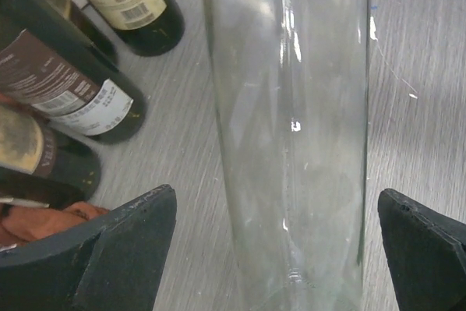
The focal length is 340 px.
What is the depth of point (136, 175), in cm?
34.6
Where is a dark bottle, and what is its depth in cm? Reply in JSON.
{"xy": [21, 164], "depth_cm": 25.1}
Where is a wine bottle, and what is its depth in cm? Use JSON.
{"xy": [21, 50], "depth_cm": 21.4}
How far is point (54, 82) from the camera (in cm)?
24.5
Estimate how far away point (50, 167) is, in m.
0.277
